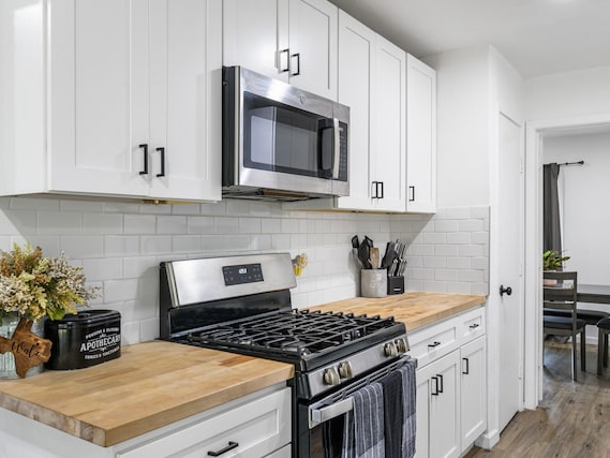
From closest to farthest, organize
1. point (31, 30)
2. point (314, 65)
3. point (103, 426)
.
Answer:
point (103, 426)
point (31, 30)
point (314, 65)

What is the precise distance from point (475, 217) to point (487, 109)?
0.66 metres

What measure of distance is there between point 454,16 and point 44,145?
2279 mm

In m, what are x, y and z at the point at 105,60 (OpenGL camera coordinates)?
(-0.56, 0.47, -1.47)

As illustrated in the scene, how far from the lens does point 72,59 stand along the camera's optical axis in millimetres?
1391

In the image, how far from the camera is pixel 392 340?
2121mm

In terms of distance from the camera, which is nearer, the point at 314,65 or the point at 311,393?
the point at 311,393

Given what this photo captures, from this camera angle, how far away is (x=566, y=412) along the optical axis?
12.8 ft

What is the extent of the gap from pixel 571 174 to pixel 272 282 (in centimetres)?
529

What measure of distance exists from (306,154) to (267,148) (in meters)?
0.25

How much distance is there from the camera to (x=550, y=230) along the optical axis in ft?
21.1

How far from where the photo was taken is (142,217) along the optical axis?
6.37ft

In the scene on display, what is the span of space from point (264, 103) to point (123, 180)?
0.65 meters

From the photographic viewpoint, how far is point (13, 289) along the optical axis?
1.36m

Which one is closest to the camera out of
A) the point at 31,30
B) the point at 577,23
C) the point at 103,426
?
the point at 103,426

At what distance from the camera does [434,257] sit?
11.3ft

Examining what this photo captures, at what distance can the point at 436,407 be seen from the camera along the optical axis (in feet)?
8.56

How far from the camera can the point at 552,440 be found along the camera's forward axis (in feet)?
11.1

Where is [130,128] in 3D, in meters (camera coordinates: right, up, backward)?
(-0.51, 0.30, -1.54)

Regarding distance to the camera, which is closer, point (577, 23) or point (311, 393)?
point (311, 393)

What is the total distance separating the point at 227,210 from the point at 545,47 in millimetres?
2332

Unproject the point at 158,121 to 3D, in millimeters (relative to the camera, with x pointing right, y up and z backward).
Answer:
(-453, 330, -1618)
